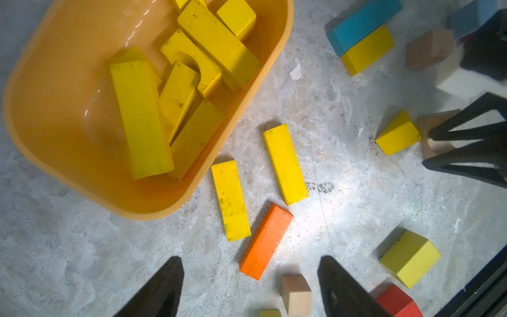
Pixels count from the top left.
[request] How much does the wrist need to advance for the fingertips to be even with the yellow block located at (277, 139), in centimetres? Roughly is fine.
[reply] 14 cm.
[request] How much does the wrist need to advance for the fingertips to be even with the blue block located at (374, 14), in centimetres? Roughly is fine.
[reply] 20 cm.
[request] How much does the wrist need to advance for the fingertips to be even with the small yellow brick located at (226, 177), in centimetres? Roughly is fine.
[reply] 12 cm.
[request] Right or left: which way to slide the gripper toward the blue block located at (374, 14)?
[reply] Right.
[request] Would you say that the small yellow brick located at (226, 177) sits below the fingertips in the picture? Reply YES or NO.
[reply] NO.
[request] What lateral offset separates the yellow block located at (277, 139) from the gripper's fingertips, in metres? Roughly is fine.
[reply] 0.03 m right.
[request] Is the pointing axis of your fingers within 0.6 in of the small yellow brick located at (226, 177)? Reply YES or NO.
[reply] NO.
